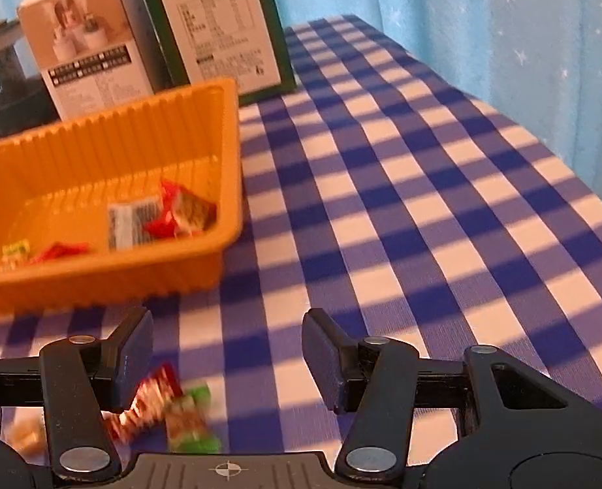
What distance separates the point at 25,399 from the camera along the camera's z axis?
80 mm

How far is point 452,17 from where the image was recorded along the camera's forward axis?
74.5 centimetres

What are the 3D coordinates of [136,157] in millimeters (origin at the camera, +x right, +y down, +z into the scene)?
(-154, -81, 436)

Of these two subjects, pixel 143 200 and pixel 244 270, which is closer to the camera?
pixel 244 270

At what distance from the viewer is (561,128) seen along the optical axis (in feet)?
2.732

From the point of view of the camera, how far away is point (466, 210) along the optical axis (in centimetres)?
33.6

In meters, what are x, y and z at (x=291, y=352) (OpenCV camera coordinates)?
(-0.004, 0.062, 0.278)

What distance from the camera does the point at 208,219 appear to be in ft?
1.186

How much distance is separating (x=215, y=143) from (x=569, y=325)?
0.327m

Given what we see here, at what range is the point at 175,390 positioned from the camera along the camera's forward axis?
0.250m

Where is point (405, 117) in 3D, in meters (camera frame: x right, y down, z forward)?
(0.097, -0.113, 0.429)

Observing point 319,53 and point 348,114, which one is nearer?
point 348,114

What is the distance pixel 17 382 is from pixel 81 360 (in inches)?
0.54

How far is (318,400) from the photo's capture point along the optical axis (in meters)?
0.251

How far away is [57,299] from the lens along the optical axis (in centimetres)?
31.8

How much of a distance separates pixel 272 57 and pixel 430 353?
361 mm

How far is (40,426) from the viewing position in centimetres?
24.5

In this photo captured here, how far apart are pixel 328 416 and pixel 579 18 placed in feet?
2.644

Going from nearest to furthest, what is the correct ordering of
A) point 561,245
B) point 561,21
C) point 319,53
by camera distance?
point 561,245, point 319,53, point 561,21

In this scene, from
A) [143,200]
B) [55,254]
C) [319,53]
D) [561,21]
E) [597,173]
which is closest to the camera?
[55,254]

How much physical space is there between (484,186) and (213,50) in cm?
30.2

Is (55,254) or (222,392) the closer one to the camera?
(222,392)

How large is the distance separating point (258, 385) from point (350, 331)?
61 mm
